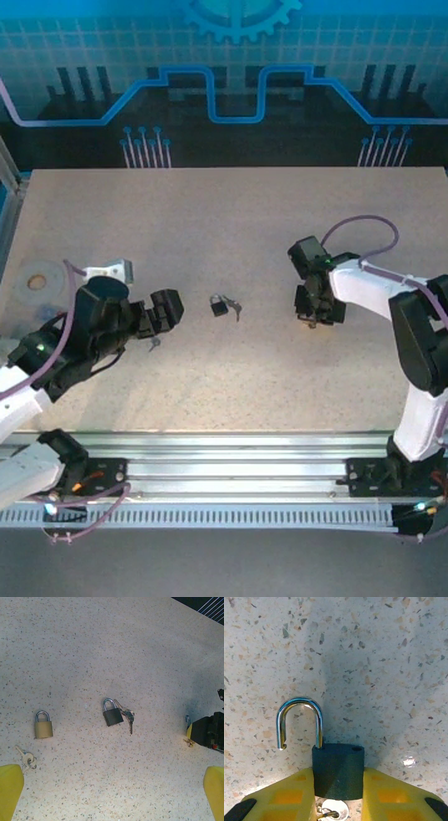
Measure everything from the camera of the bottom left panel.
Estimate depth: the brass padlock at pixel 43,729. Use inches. 10.5 inches.
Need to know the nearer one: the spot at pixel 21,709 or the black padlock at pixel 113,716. The spot at pixel 21,709.
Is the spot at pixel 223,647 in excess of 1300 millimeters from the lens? No.
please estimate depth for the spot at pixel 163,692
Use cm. 42.9 centimeters.
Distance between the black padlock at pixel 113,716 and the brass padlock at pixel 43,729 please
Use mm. 122 millimeters.
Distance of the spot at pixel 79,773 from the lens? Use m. 0.281 meters.
